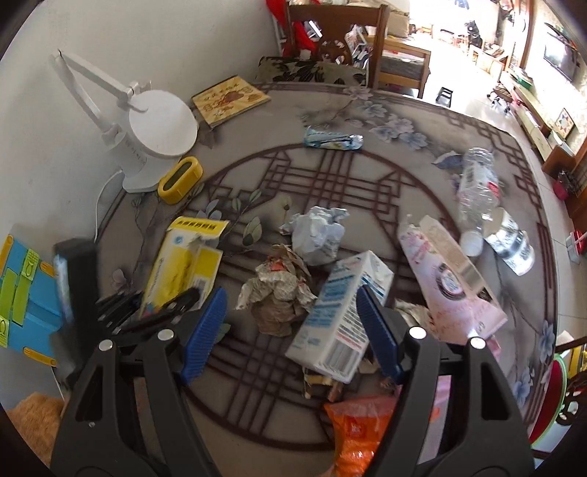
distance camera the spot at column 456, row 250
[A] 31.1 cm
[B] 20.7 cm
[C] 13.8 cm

B

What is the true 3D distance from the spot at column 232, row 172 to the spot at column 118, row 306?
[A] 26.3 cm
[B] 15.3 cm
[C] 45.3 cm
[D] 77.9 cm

A

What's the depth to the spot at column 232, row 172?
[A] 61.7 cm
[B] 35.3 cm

B

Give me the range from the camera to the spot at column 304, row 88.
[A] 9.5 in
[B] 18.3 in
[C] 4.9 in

B

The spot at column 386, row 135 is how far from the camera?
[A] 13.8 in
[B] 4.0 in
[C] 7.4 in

A

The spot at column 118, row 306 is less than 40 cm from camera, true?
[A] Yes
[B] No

A

